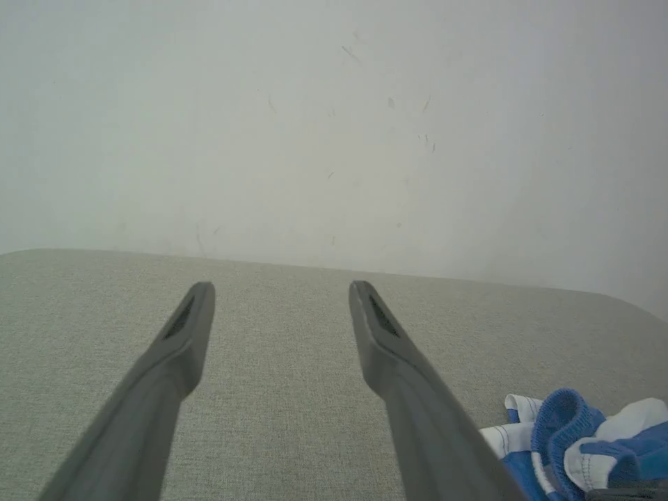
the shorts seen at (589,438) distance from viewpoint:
23.8 cm.
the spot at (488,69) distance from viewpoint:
60.4 cm.
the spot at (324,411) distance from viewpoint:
26.9 cm.
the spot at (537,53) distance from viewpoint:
60.7 cm.
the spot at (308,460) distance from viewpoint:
23.4 cm.
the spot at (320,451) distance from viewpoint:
24.1 cm.
